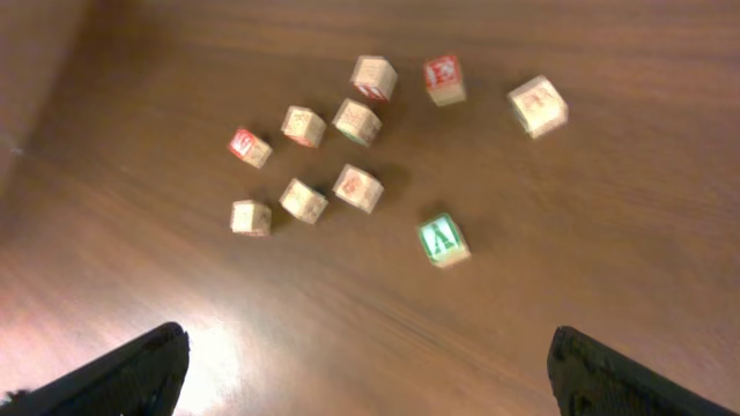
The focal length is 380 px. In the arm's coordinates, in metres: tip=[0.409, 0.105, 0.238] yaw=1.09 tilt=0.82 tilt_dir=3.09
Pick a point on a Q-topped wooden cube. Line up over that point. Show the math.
Q-topped wooden cube: at (540, 105)
Spot straight below the gripper: (486, 329)
Error right in the picture ≈ 0.061 m
Error up in the picture ≈ 0.176 m
Picture right, in the arm's axes = (cos(yaw), sin(yaw)) = (cos(1.09), sin(1.09)) = (0.462, 0.887)
Picture up, in the arm's axes = (-sin(yaw), cos(yaw)) = (-0.887, 0.462)
Move = error right × picture right + error up × picture up = 0.061 × (0.462, 0.887) + 0.176 × (-0.887, 0.462) = (-0.128, 0.135) m
Target = tip + move = (0.409, 0.105) + (-0.128, 0.135) = (0.281, 0.240) m
Distance to move = √((-0.128)² + 0.135²) = 0.186 m
Lined up to begin with (within 0.02 m)? 0.186 ≥ 0.02, so no
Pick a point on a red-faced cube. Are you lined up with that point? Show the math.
Red-faced cube: at (252, 150)
Spot straight below the gripper: (486, 329)
Error right in the picture ≈ -0.247 m
Error up in the picture ≈ 0.196 m
Picture right, in the arm's axes = (cos(yaw), sin(yaw)) = (cos(1.09), sin(1.09)) = (0.462, 0.887)
Picture up, in the arm's axes = (-sin(yaw), cos(yaw)) = (-0.887, 0.462)
Move = error right × picture right + error up × picture up = -0.247 × (0.462, 0.887) + 0.196 × (-0.887, 0.462) = (-0.288, -0.129) m
Target = tip + move = (0.409, 0.105) + (-0.288, -0.129) = (0.121, -0.024) m
Distance to move = √((-0.288)² + (-0.129)²) = 0.316 m
Lined up (within 0.02 m)? 0.316 ≥ 0.02, so no
